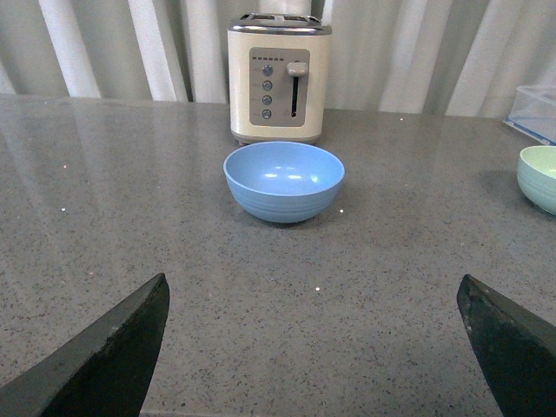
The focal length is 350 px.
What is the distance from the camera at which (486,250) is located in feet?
1.21

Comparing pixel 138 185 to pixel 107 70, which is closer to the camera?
pixel 138 185

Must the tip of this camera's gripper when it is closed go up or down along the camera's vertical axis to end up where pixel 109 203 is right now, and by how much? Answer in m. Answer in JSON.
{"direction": "up", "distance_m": 0.033}

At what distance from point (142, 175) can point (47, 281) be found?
20.7 centimetres

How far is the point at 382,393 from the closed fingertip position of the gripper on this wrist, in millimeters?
177

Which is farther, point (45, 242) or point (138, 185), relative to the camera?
point (138, 185)

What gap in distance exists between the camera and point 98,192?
0.44m

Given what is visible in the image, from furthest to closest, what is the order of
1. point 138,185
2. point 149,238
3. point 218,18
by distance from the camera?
point 218,18
point 138,185
point 149,238

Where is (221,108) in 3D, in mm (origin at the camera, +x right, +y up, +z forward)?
(-123, 233, 763)

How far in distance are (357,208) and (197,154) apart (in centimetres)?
27.2

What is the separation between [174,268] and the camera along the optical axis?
32.8cm

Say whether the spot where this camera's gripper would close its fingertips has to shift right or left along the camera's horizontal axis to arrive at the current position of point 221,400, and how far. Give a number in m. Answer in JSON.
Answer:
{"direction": "left", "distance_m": 0.046}

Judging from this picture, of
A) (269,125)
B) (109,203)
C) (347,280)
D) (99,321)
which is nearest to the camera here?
(99,321)

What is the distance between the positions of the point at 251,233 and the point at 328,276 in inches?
3.97

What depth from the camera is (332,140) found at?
24.61 inches

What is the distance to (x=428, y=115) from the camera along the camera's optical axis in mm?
779

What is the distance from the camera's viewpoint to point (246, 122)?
547 mm

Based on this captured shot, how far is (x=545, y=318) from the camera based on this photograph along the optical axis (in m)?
0.29

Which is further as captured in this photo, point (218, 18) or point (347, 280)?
point (218, 18)

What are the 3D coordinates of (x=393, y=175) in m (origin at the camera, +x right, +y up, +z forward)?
(0.171, 0.057, 0.513)

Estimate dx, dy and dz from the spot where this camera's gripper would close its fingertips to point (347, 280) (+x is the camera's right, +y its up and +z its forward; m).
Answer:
(0.056, -0.041, 0.223)

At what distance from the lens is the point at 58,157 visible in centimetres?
52.3

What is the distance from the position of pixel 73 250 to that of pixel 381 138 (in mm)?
530

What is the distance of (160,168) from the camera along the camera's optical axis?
505mm

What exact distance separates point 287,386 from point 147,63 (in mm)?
727

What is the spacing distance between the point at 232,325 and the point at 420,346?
14.7 cm

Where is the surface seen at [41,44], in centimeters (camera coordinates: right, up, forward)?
(-51.1, 36.5, 74.2)
